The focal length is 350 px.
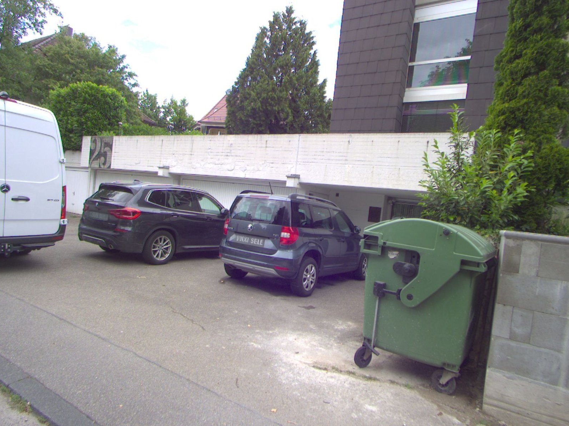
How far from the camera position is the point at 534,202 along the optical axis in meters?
4.30

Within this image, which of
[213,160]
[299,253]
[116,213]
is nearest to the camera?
[299,253]

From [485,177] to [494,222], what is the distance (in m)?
0.83

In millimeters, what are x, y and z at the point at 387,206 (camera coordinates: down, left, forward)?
(-212, -3319, 11307)

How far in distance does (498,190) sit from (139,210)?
5983 millimetres

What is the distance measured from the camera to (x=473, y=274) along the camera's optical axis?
287cm

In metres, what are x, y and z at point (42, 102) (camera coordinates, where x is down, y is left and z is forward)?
(-6.21, 14.07, 20.49)

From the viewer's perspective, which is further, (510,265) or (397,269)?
(397,269)

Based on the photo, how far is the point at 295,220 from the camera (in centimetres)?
559

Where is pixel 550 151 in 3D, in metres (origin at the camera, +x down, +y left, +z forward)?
(-0.70, -3.15, 4.20)

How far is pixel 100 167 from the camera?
48.8ft

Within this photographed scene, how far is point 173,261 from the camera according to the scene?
7978mm

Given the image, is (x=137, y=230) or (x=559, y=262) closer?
(x=559, y=262)

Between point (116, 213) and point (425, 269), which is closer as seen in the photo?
point (425, 269)

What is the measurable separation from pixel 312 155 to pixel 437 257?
711 centimetres

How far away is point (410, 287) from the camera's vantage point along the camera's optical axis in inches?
119

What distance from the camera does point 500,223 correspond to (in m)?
4.08

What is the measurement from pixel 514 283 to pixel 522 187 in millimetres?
2070

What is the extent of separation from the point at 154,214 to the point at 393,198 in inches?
294

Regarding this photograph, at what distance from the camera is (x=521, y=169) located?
4.30m

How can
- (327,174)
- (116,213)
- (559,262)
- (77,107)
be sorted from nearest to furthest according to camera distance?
(559,262)
(116,213)
(327,174)
(77,107)

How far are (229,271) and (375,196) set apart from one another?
6.16 meters

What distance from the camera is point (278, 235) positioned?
5.64 meters
